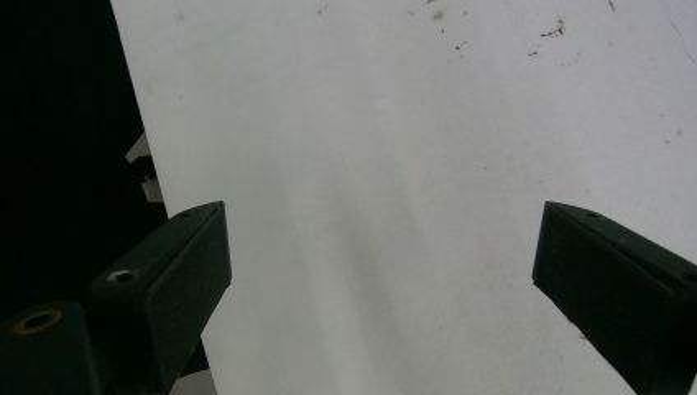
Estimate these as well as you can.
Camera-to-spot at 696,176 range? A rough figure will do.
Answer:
184 millimeters.
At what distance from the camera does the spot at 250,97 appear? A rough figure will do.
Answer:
207 millimeters.
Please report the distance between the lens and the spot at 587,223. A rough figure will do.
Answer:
80 millimeters.
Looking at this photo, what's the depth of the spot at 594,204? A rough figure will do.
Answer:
186 millimeters.
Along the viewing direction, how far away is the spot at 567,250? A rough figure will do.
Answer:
84 millimeters.
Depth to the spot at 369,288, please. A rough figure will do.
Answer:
190 millimeters.
